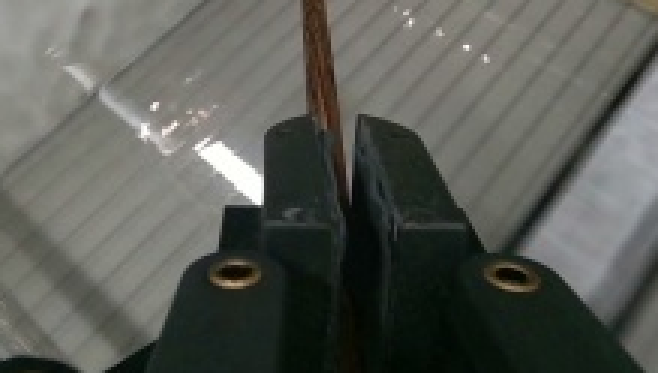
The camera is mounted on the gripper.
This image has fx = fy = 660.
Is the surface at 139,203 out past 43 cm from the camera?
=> no
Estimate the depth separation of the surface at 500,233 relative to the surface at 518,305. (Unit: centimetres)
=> 14.1 cm more distance.
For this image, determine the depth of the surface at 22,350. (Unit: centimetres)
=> 19.2 cm from the camera.
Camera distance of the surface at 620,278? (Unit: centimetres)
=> Roughly 20.3 cm from the viewpoint.
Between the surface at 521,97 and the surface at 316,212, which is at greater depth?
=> I think the surface at 521,97.
